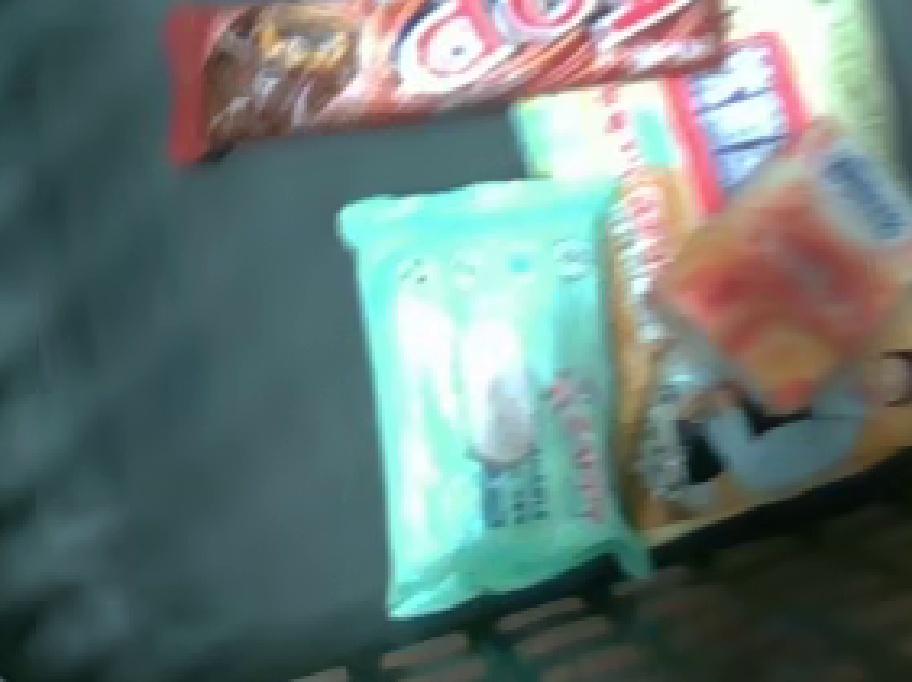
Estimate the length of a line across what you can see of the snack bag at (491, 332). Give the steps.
True size ≈ 12.0 cm
Edge pixels: (473, 185), (524, 586)
Apparent size = √((524 - 473)² + (586 - 185)²) = 404 px
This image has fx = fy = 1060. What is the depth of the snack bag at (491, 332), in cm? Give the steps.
Distance from the camera = focal length × true size / apparent size = 1060 × 12.0 / 404 = 31.5 cm
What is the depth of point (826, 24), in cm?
32.9
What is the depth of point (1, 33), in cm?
31.9
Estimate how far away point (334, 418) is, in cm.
32.3
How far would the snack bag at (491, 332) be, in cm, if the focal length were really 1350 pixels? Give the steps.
Distance from the camera = focal length × true size / apparent size = 1350 × 12.0 / 404 = 40.1 cm
